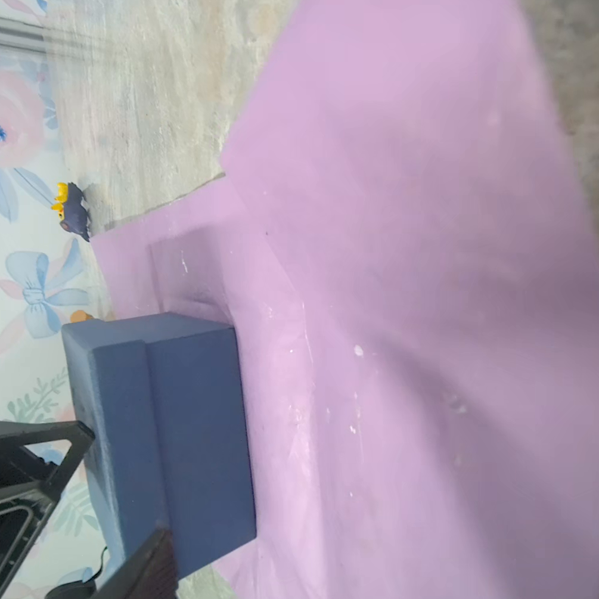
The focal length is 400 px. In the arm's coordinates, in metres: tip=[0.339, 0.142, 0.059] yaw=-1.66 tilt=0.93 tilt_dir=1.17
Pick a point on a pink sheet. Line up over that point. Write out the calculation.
Pink sheet: at (461, 449)
Going straight down, the gripper lands at: (447, 477)
Gap right in the image ≈ 0.004 m
Gap up in the image ≈ 0.011 m
Image right, in the arm's axes = (cos(yaw), sin(yaw)) = (cos(-1.66), sin(-1.66)) = (-0.089, -0.996)
Image up, in the arm's axes = (-sin(yaw), cos(yaw)) = (0.996, -0.089)
Move = gap right * image right + gap up * image up = 0.004 * (-0.089, -0.996) + 0.011 * (0.996, -0.089) = (0.011, -0.005) m
New position = tip + move = (0.339, 0.142) + (0.011, -0.005) = (0.350, 0.137) m
Distance to move = sqrt(0.011^2 + (-0.005)^2) = 0.012 m
Lined up before the move (within 0.02 m)? 0.012 < 0.02, so yes
